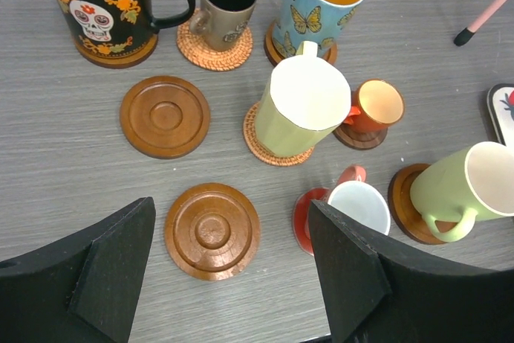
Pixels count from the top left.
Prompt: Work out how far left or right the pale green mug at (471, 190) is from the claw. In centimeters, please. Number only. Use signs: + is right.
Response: +24

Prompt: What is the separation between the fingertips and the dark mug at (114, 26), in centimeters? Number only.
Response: 29

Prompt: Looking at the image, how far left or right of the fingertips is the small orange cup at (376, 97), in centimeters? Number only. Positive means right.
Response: +18

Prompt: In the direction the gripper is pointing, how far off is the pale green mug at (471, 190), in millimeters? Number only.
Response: 105

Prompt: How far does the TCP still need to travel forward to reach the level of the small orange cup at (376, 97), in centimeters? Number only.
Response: 24

